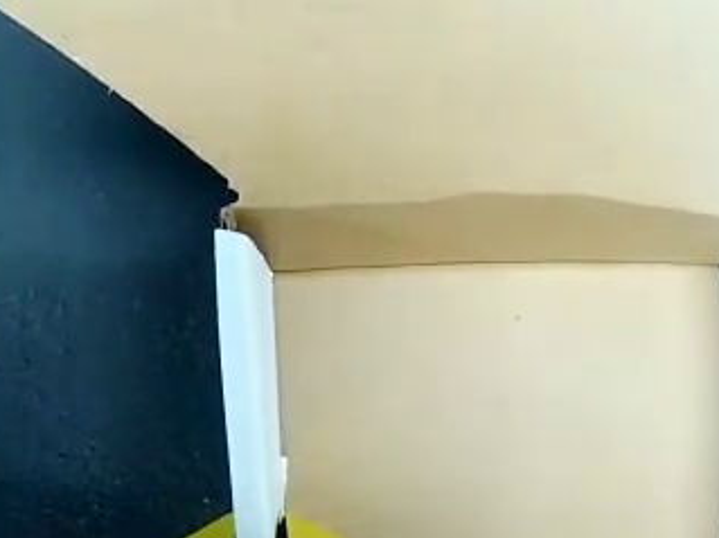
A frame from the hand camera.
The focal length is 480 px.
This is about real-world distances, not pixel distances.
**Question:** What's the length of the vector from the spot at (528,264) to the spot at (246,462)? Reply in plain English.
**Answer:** A string stretched from the spot at (528,264) to the spot at (246,462) would measure 10.3 centimetres.

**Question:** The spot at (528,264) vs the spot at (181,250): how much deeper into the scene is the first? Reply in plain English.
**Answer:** The depth of the spot at (528,264) exceeds that of the spot at (181,250) by 2.5 centimetres.

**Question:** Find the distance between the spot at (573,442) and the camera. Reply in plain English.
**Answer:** The picture puts the spot at (573,442) at a depth of 13.2 centimetres.

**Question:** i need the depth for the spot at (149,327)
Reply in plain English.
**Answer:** From the look of it, the spot at (149,327) is 11.0 centimetres from the camera.

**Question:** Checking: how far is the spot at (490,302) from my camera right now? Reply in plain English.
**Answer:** The spot at (490,302) lies at roughly 13.5 centimetres from the camera.

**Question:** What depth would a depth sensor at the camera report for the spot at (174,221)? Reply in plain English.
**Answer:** The picture puts the spot at (174,221) at a depth of 11.6 centimetres.

